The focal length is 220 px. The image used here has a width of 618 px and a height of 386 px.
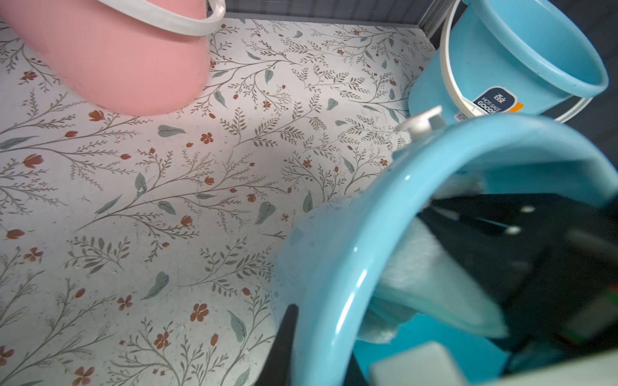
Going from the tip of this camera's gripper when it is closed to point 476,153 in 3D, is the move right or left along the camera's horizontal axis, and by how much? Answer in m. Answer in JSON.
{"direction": "right", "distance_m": 0.060}

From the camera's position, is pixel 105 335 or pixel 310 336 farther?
pixel 105 335

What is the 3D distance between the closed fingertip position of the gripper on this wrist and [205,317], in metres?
0.177

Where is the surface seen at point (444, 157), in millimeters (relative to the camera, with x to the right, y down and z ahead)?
(47, -11, 75)

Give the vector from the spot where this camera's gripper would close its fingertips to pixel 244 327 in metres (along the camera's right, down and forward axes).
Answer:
(-0.067, 0.082, 0.131)

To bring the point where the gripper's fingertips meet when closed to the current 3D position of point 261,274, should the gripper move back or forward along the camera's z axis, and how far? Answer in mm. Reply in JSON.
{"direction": "forward", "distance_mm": 155}

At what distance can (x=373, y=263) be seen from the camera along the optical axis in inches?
2.35

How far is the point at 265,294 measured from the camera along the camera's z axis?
244 mm

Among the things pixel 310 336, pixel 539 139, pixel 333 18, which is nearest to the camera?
pixel 310 336

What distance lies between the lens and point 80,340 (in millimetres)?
190

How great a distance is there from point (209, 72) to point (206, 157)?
0.118 metres

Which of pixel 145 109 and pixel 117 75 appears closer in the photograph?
pixel 117 75

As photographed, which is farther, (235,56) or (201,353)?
(235,56)

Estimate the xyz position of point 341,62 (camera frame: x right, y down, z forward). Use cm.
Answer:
(6.5, -24.6, 43.7)

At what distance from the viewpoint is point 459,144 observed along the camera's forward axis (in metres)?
0.077

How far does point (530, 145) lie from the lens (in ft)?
0.275

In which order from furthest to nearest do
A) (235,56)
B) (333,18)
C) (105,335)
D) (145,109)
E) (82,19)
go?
1. (333,18)
2. (235,56)
3. (145,109)
4. (105,335)
5. (82,19)

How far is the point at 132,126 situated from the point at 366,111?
0.360m

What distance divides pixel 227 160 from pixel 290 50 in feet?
0.824

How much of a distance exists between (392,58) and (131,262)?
58.2 centimetres

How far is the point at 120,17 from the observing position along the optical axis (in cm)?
16.9

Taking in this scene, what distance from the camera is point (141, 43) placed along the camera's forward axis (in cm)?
19.3

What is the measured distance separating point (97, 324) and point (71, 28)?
0.234m

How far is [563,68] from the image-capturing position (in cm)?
33.1

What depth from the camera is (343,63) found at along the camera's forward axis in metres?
0.438

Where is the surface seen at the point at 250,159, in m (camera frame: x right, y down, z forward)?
(-0.081, -0.044, 0.302)

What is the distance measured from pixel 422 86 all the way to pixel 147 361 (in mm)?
511
